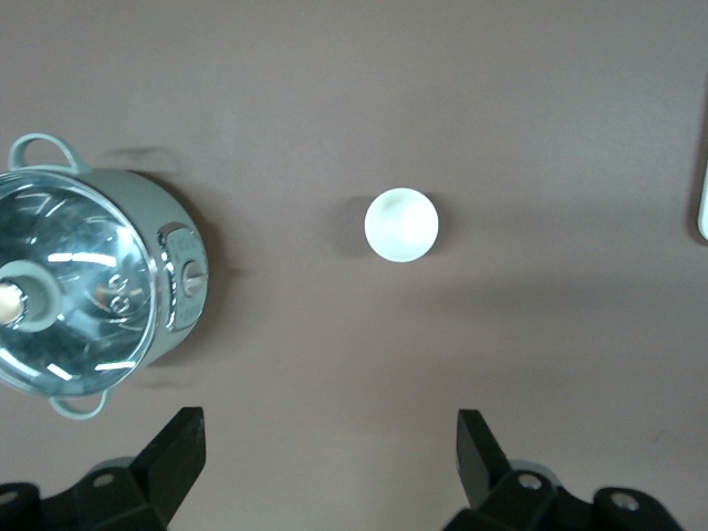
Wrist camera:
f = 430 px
| farther from camera (the spot at (69, 153) vs the spot at (584, 267)) | The spot at (584, 267). |
| the spot at (87, 207) distance to camera | 48.3 centimeters. |
| the spot at (167, 341) depth (from camera) | 48.3 centimeters. |
| depth reading for the spot at (560, 145) | 50.1 centimeters. |
| the spot at (499, 288) distance from viewpoint | 53.9 centimeters. |
